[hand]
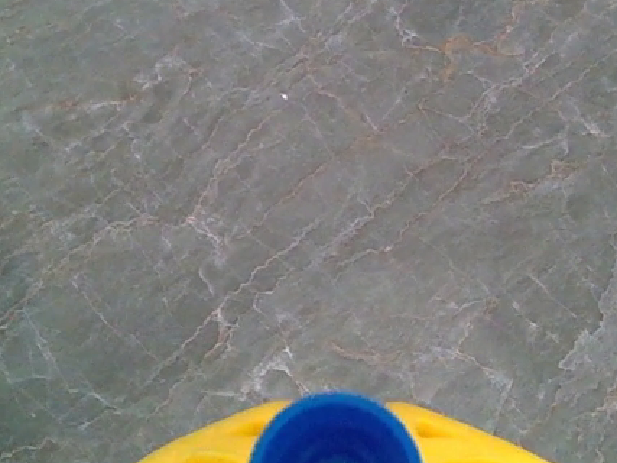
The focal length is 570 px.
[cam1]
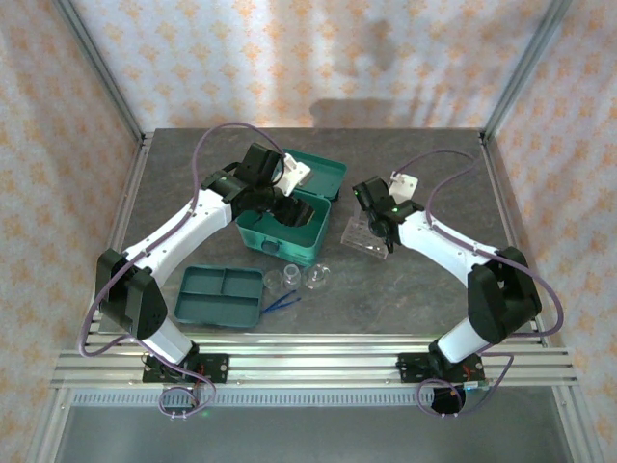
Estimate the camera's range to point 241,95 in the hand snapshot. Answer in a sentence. Seen from the camera, point 241,95 in the hand snapshot lies at a depth of 10.8 in.
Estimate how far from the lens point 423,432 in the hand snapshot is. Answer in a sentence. The distance between the lens and point 423,432 in the hand snapshot is 3.2 in.
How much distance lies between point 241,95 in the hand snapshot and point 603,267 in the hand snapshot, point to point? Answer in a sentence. The direct distance between point 241,95 in the hand snapshot and point 603,267 in the hand snapshot works out to 7.2 in.
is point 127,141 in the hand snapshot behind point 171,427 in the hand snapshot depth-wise yes
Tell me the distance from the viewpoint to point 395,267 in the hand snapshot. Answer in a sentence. From where the picture was taken, point 395,267 in the hand snapshot is about 9.4 in away.
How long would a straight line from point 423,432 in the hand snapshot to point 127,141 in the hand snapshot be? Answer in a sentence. Point 127,141 in the hand snapshot lies at a distance from point 423,432 in the hand snapshot of about 8.8 in.
